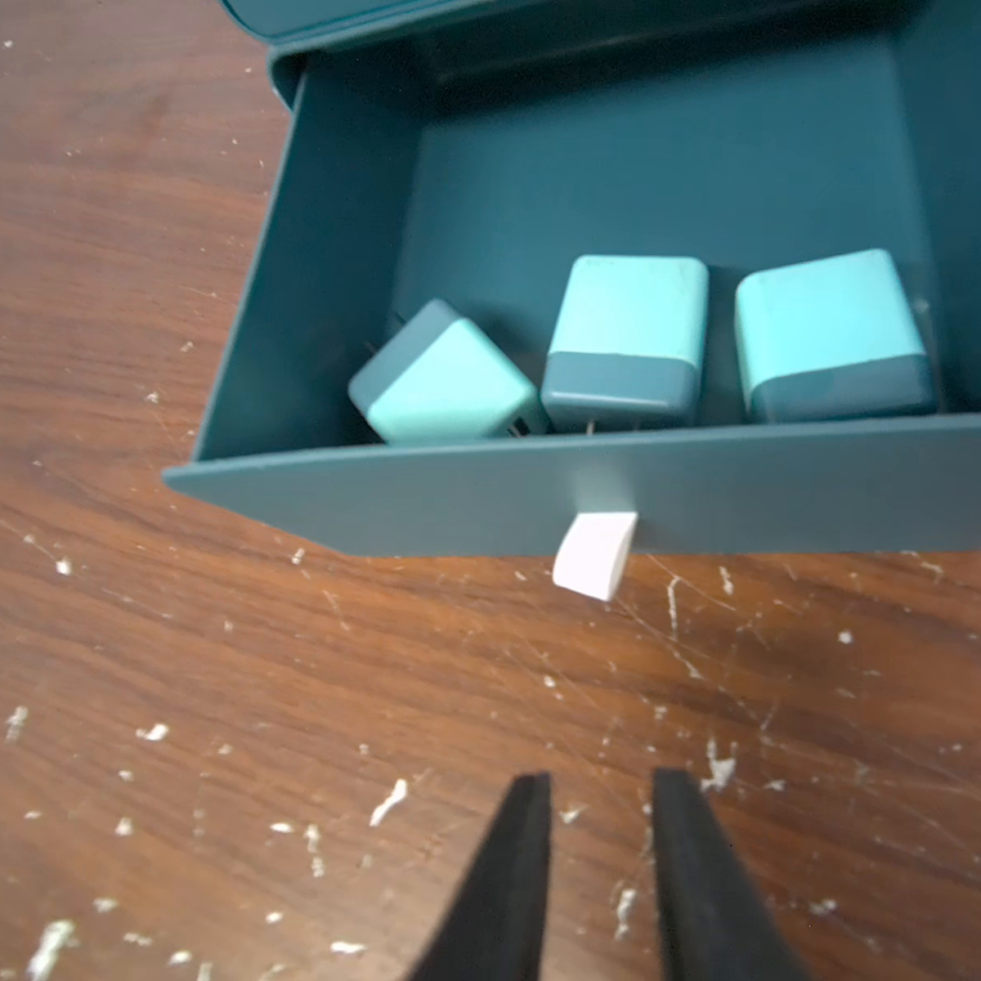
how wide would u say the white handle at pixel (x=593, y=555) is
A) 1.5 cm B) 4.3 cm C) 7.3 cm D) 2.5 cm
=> A)
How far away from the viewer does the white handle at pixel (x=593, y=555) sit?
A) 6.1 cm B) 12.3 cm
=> B)
